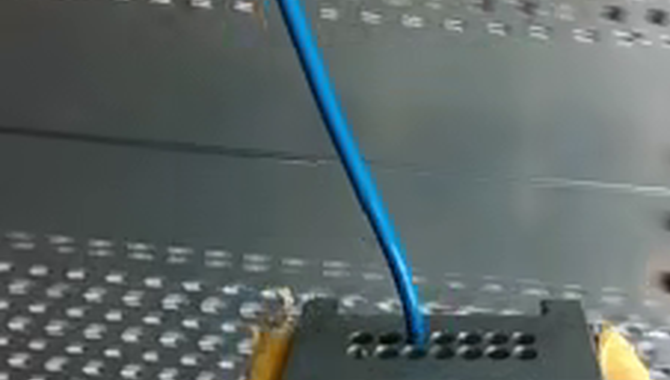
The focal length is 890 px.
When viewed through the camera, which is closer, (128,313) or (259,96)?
(259,96)

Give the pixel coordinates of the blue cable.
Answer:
(327, 111)

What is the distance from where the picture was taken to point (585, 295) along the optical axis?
429 mm

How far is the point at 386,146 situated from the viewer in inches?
17.07

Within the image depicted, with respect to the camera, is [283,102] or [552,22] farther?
[283,102]

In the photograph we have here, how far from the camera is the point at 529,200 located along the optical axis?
1.396ft

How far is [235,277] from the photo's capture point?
458 mm

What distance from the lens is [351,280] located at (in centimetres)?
44.8

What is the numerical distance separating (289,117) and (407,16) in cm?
7.5

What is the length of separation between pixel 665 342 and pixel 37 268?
321 millimetres

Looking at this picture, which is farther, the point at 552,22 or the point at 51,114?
the point at 51,114

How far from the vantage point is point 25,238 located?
0.473 meters

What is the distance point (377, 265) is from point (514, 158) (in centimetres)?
8.6

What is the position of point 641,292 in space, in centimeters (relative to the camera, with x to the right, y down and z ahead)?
(15.0, 5.0, 42.4)

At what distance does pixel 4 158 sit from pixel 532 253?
10.49 inches

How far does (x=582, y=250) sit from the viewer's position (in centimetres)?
42.5

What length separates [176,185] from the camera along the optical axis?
17.89 inches

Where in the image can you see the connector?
(443, 372)

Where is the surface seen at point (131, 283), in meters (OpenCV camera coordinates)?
(-0.103, 0.048, 0.467)
